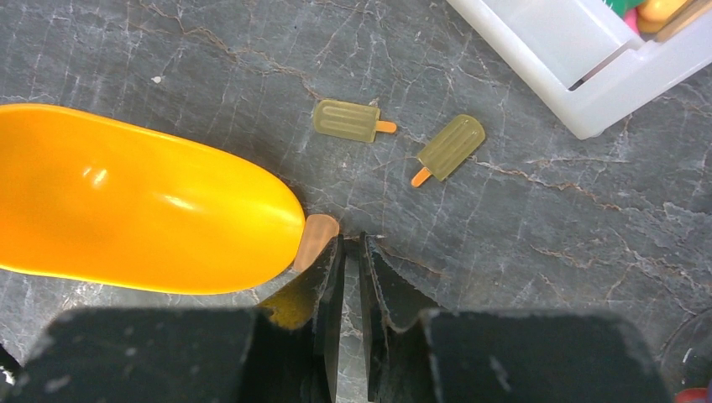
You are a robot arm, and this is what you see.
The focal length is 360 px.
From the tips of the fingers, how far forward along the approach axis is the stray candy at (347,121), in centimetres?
4.2 centimetres
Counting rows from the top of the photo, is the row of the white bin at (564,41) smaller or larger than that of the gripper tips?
Smaller
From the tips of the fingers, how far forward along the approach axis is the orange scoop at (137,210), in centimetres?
0.7 centimetres
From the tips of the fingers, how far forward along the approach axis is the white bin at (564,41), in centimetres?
2.3 centimetres
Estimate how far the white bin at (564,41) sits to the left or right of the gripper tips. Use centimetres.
6.4 centimetres right
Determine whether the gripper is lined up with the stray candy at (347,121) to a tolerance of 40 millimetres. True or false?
True
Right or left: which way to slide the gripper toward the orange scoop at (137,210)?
Left
